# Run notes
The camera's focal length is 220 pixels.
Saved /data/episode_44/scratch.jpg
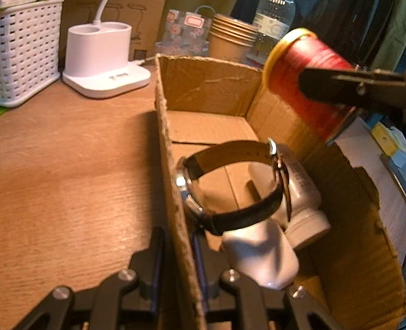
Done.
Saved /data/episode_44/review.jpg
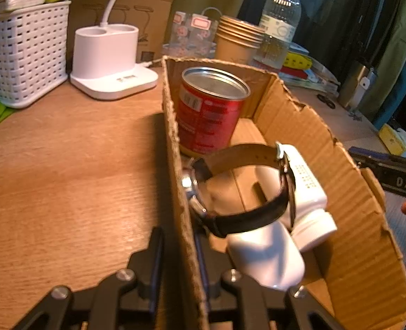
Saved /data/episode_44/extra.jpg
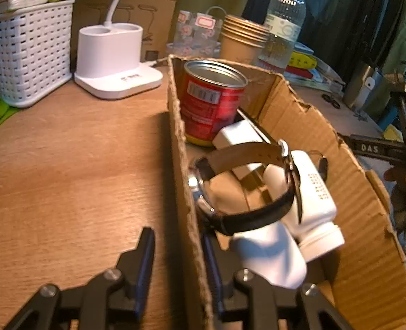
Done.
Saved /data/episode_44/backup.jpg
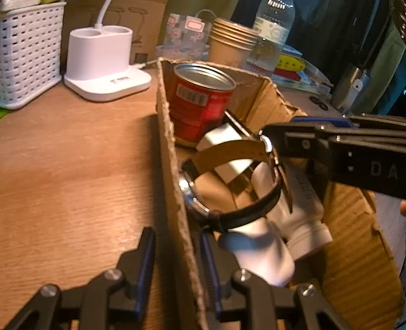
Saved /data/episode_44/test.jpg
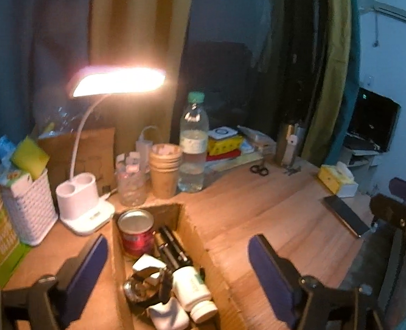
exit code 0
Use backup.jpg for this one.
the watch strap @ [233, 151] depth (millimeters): 141
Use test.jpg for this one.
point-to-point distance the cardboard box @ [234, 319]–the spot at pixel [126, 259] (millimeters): 202
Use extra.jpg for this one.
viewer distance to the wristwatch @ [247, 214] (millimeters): 105
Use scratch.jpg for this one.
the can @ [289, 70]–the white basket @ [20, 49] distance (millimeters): 240
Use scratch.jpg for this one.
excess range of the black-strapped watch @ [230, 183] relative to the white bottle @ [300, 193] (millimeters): 46
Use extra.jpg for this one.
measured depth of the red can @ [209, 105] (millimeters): 173
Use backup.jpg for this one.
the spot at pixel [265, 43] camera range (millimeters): 311
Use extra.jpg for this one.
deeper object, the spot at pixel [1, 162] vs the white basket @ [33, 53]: white basket @ [33, 53]
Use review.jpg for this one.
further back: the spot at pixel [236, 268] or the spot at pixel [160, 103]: spot at pixel [160, 103]
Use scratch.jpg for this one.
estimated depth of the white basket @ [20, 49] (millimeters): 134
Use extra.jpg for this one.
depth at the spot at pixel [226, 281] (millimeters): 73
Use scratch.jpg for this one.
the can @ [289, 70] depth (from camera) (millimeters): 115
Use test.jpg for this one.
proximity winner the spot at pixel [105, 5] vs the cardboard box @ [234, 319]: cardboard box @ [234, 319]
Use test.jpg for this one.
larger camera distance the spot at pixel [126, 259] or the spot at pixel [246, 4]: spot at pixel [246, 4]
